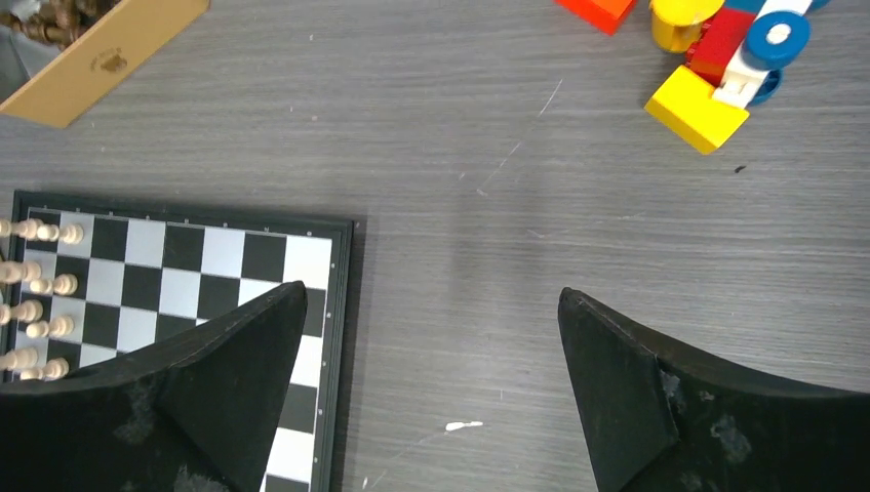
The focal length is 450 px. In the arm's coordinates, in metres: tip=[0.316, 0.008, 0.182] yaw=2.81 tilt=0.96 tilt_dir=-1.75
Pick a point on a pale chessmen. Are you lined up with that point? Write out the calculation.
Pale chessmen: at (62, 286)
Spot straight below the gripper: (485, 285)
Offset right in the image ≈ -0.340 m
Offset up in the image ≈ -0.004 m
Image right, in the arm's axes = (cos(yaw), sin(yaw)) = (cos(2.81), sin(2.81)) = (-0.946, 0.326)
Image up, in the arm's axes = (-sin(yaw), cos(yaw)) = (-0.326, -0.946)
Move = offset right · image right + offset up · image up = -0.340 · (-0.946, 0.326) + (-0.004) · (-0.326, -0.946) = (0.323, -0.107) m
New position = tip + move = (0.316, 0.008) + (0.323, -0.107) = (0.639, -0.099) m
Length of the move = √(0.323² + (-0.107)²) = 0.340 m
Lined up (within 0.02 m)? 0.340 ≥ 0.02, so no
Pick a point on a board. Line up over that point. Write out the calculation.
Board: at (170, 263)
Spot straight below the gripper: (485, 285)
Offset right in the image ≈ -0.245 m
Offset up in the image ≈ 0.015 m
Image right, in the arm's axes = (cos(yaw), sin(yaw)) = (cos(2.81), sin(2.81)) = (-0.946, 0.326)
Image up, in the arm's axes = (-sin(yaw), cos(yaw)) = (-0.326, -0.946)
Move = offset right · image right + offset up · image up = -0.245 · (-0.946, 0.326) + 0.015 · (-0.326, -0.946) = (0.227, -0.094) m
New position = tip + move = (0.316, 0.008) + (0.227, -0.094) = (0.543, -0.086) m
Length of the move = √(0.227² + (-0.094)²) = 0.246 m
Lined up already (within 0.02 m)? 0.246 ≥ 0.02, so no
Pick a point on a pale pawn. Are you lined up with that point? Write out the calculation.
Pale pawn: at (68, 235)
Spot straight below the gripper: (485, 285)
Offset right in the image ≈ -0.335 m
Offset up in the image ≈ 0.038 m
Image right, in the arm's axes = (cos(yaw), sin(yaw)) = (cos(2.81), sin(2.81)) = (-0.946, 0.326)
Image up, in the arm's axes = (-sin(yaw), cos(yaw)) = (-0.326, -0.946)
Move = offset right · image right + offset up · image up = -0.335 · (-0.946, 0.326) + 0.038 · (-0.326, -0.946) = (0.305, -0.145) m
New position = tip + move = (0.316, 0.008) + (0.305, -0.145) = (0.621, -0.137) m
Length of the move = √(0.305² + (-0.145)²) = 0.338 m
Lined up (within 0.02 m)? 0.338 ≥ 0.02, so no
